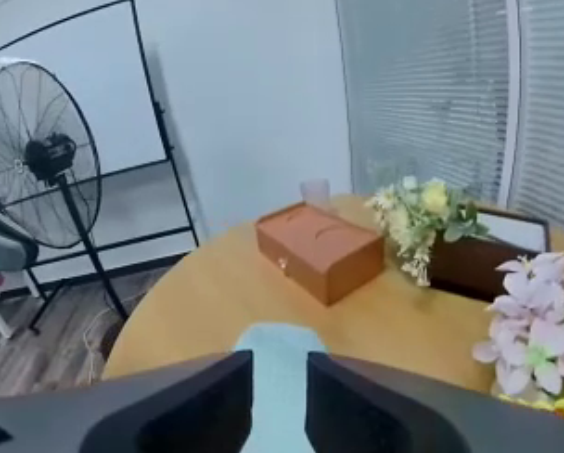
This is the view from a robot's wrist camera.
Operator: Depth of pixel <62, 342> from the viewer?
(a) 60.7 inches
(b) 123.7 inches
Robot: (a)
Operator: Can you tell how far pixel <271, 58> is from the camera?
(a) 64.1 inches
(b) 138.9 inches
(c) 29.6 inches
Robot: (a)
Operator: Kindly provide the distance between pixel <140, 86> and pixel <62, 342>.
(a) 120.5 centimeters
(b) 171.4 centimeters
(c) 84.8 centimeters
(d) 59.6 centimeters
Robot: (b)
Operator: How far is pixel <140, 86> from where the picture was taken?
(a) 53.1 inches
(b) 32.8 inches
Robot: (a)
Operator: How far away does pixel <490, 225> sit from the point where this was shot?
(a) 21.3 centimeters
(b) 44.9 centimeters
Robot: (b)
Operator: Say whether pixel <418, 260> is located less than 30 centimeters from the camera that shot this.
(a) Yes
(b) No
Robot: (b)
